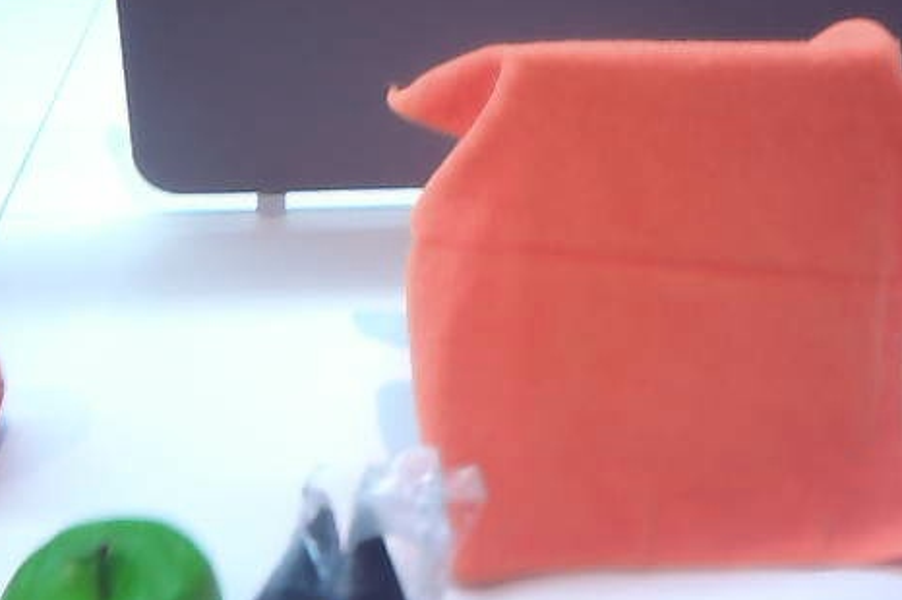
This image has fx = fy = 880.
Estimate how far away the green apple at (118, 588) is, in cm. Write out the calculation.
Real size ≈ 7.1 cm
Opposite edges: (6, 588), (217, 588)
Size in the image = 217 − 6 = 211 px
Depth = focal length × real size / size in the image = 880 × 7.1 / 211 = 29.6 cm
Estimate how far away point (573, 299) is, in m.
0.397
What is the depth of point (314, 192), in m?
0.740
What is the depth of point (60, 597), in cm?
30.0
